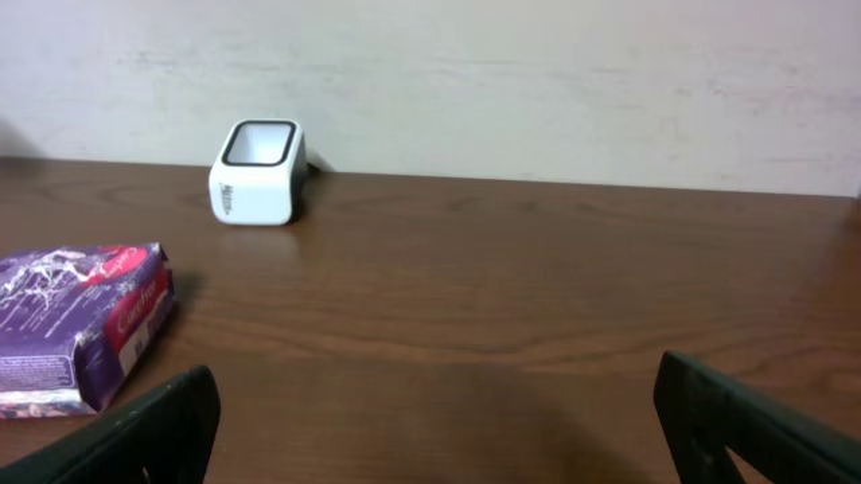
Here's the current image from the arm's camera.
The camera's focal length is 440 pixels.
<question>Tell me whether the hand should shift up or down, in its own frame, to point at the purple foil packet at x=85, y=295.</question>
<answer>Down.</answer>
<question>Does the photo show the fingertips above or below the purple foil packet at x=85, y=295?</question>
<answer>Below.</answer>
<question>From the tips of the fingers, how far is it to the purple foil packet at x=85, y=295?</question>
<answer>29.9 centimetres.</answer>
